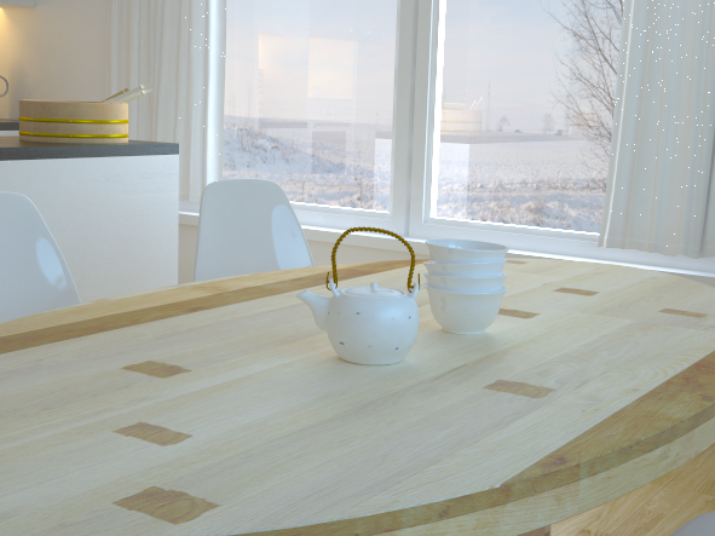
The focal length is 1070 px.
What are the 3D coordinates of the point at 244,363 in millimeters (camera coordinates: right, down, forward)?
(-174, 147, 1654)

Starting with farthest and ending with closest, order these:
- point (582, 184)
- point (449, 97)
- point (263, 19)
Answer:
point (263, 19)
point (449, 97)
point (582, 184)

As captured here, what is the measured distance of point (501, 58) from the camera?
14.3 feet

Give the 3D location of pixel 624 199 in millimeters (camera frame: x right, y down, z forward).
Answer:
(988, -255, 3948)

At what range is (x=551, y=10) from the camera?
13.8 feet

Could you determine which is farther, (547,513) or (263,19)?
(263,19)

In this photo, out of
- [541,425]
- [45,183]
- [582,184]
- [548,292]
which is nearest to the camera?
[541,425]

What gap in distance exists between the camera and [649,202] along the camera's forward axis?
12.7 ft

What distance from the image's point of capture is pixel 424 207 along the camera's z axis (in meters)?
4.61

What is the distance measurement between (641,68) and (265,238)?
1.67 metres

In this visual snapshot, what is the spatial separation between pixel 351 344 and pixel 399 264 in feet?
3.47

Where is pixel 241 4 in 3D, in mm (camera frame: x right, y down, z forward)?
(-549, -1247, 5066)

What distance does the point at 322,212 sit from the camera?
4921 millimetres

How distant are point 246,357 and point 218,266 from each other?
4.18 ft

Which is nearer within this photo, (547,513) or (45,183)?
(547,513)

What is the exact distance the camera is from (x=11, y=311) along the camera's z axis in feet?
7.95

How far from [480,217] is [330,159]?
0.80m

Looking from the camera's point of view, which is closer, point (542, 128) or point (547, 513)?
point (547, 513)

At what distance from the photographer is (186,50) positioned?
5.05 meters

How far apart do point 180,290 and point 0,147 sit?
1328 millimetres

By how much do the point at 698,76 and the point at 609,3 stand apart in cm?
55

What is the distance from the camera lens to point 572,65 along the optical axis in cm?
419

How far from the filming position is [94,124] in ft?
12.0
